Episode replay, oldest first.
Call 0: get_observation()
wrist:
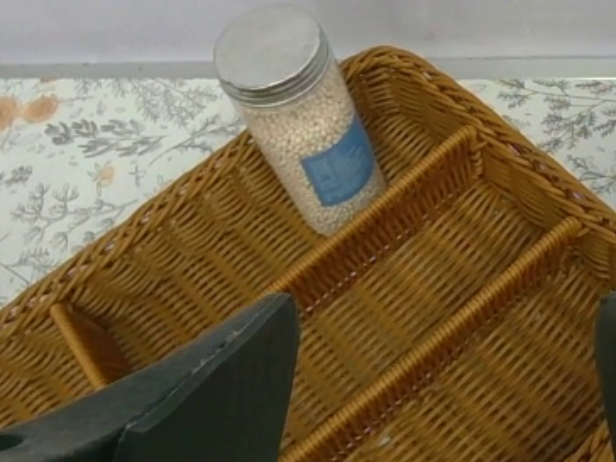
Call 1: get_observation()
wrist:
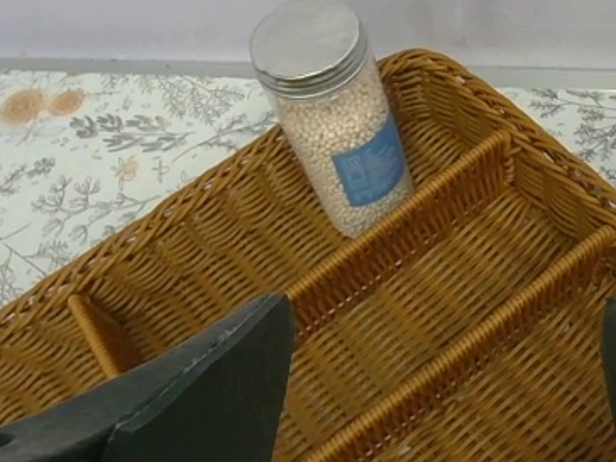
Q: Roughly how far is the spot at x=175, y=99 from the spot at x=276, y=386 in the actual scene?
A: roughly 497 millimetres
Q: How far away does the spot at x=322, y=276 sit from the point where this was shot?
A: 411 millimetres, roughly.
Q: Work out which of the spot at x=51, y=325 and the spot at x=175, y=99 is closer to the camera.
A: I'd say the spot at x=51, y=325.
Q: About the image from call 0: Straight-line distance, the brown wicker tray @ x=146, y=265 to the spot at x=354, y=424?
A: 182 millimetres
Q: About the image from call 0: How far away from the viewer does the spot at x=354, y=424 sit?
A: 385 millimetres.
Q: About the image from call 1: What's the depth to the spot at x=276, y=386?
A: Roughly 140 millimetres from the viewpoint.
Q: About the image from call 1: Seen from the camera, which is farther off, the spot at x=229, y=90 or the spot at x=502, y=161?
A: The spot at x=229, y=90, I'd say.
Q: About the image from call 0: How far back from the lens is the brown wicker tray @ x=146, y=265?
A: The depth is 491 millimetres.
